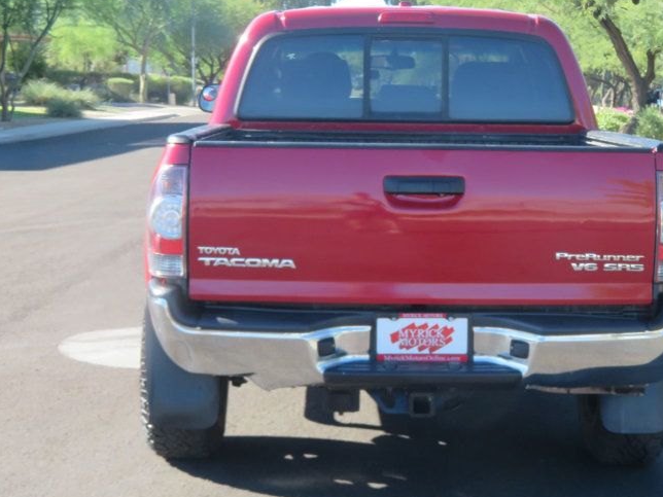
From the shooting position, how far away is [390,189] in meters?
4.22

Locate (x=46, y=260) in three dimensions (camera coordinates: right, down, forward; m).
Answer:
(-2.60, 0.11, 10.70)

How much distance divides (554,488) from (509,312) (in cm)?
101

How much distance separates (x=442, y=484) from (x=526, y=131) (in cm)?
186

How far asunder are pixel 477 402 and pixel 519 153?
240cm

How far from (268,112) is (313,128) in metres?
0.23

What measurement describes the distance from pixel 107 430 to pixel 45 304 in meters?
3.24

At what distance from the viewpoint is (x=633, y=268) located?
428cm

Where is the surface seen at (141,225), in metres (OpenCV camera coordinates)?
(-2.17, -0.26, 13.31)

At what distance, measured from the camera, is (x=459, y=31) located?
5624mm

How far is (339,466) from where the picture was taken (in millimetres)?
5157

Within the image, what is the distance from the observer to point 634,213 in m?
4.21

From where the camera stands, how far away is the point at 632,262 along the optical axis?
427 cm

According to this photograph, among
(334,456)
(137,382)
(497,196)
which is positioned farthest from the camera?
(137,382)

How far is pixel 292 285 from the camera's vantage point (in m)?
4.31

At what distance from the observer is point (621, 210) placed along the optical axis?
166 inches

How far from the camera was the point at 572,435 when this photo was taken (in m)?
5.68

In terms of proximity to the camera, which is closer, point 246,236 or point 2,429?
point 246,236

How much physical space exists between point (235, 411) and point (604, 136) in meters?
2.38

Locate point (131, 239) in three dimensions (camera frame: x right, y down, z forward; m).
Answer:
(-2.08, -0.10, 12.13)

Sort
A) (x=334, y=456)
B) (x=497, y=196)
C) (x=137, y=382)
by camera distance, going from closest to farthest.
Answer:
1. (x=497, y=196)
2. (x=334, y=456)
3. (x=137, y=382)

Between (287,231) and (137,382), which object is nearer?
(287,231)
